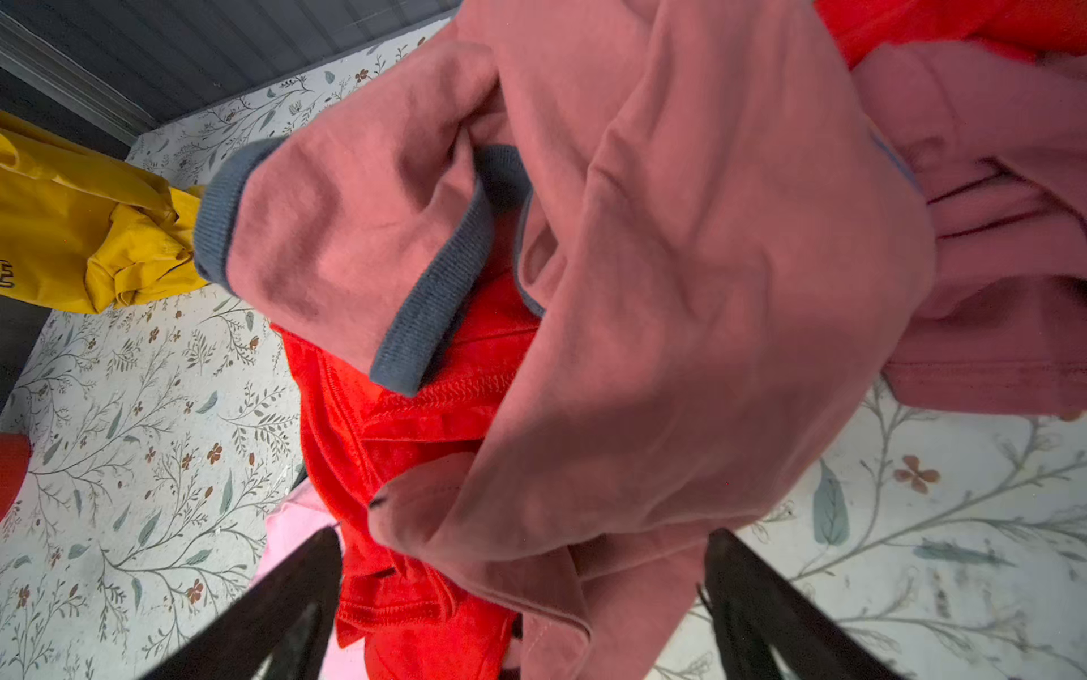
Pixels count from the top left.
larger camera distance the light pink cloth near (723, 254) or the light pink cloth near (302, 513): the light pink cloth near (302, 513)
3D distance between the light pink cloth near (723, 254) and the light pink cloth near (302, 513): 26.7 cm
